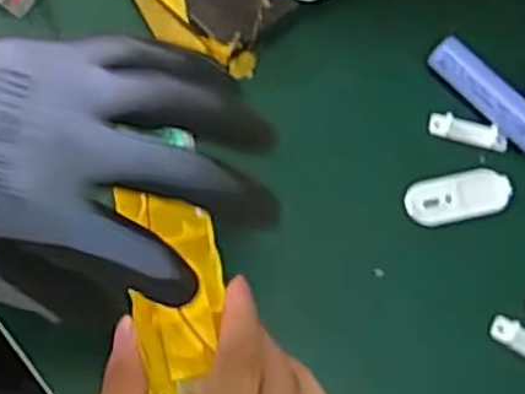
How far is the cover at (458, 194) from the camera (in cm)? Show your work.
Endpoints: (403, 208), (512, 185)
Actual size: about 5.3 cm
Size in the image = sqrt((512 - 403)^2 + (208 - 185)^2) = 111 px
Focal length: about 810 px
Depth = focal length * actual size / size in the image = 810 * 5.3 / 111 = 38.7 cm
